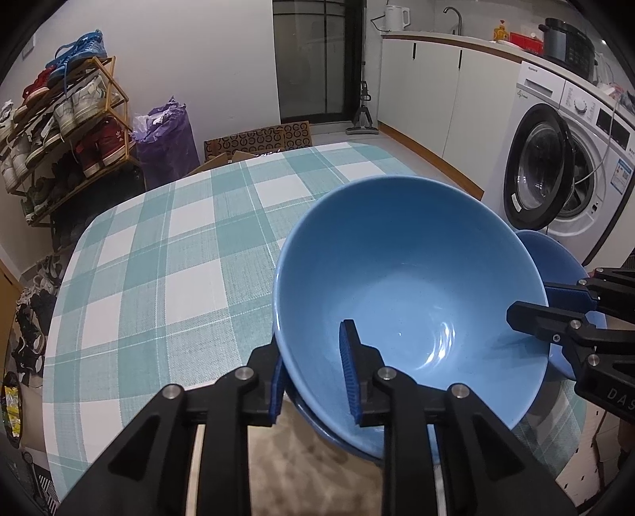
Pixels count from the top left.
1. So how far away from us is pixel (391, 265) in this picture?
17.8 centimetres
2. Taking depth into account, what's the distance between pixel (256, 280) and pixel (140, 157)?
73.6 centimetres
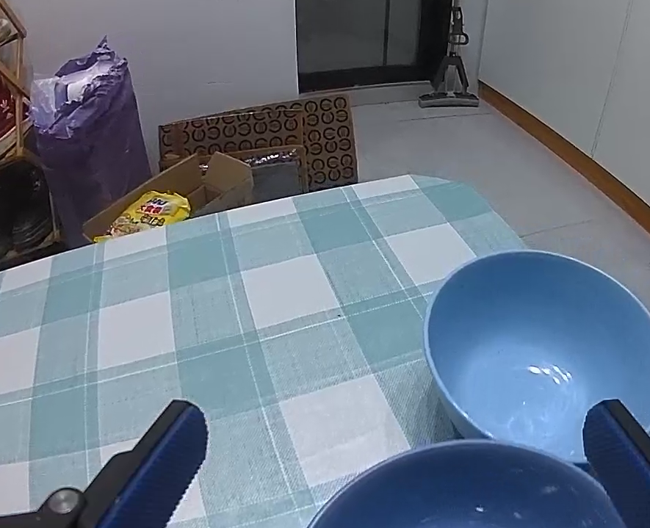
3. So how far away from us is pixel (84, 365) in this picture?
35.9 centimetres
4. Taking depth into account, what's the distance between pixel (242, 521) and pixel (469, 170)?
137.3 centimetres
